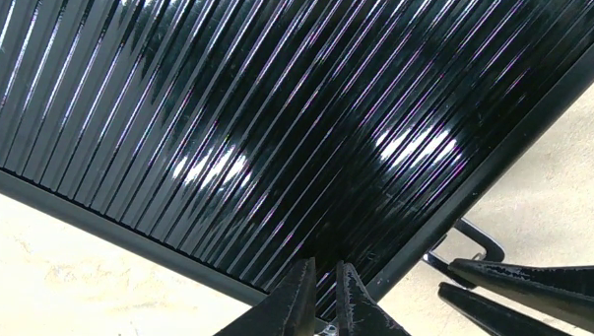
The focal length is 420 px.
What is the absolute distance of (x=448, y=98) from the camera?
0.12 meters

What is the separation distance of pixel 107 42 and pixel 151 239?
62 mm

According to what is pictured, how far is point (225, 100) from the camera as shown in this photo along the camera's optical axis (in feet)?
0.41

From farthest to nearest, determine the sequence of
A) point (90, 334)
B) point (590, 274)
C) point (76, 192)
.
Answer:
point (90, 334) → point (76, 192) → point (590, 274)

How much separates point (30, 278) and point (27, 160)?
0.14m

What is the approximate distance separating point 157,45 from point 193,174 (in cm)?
3.8

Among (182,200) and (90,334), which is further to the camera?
(90,334)

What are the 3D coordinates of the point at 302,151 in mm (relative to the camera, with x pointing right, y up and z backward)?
(2, 5, -130)

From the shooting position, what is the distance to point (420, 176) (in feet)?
0.43

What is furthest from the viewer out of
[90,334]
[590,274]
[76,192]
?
[90,334]

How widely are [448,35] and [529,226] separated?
5.90 inches

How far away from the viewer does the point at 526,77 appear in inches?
4.54

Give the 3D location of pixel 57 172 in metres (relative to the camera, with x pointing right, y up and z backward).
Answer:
(-0.072, -0.002, -0.137)

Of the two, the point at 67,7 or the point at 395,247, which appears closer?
the point at 67,7

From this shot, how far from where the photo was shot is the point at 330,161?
131mm

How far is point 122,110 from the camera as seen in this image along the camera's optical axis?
0.13 metres

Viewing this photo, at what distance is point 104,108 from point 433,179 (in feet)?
0.33

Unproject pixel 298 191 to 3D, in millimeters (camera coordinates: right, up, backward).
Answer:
(1, -8, -136)

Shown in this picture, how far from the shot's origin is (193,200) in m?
0.14

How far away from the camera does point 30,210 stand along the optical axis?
0.727 feet

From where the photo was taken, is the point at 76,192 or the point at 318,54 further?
the point at 76,192

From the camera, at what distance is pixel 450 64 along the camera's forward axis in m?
0.12

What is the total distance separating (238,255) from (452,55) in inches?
3.67
